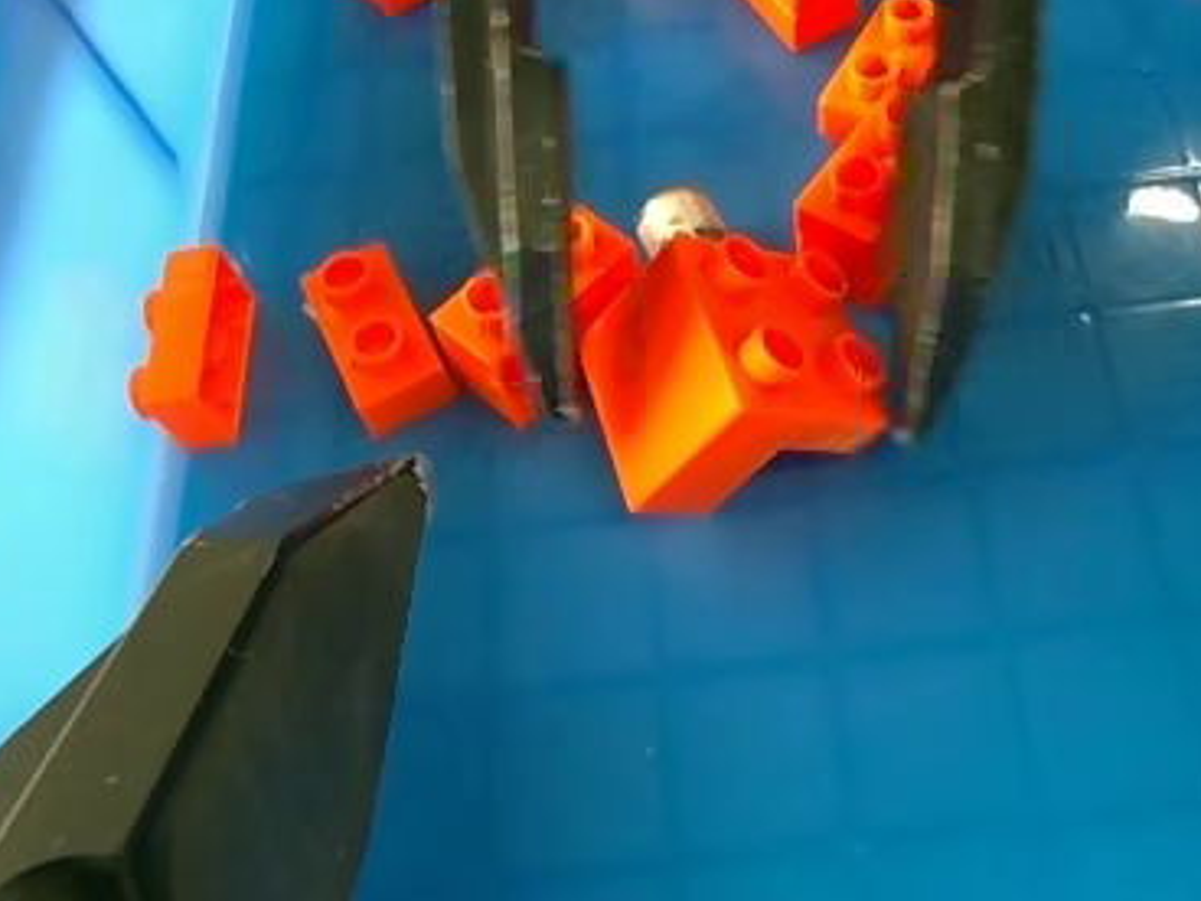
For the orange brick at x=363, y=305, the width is 15mm.
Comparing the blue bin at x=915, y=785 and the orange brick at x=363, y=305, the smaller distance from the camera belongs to the blue bin.
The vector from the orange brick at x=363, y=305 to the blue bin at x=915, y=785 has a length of 116mm.
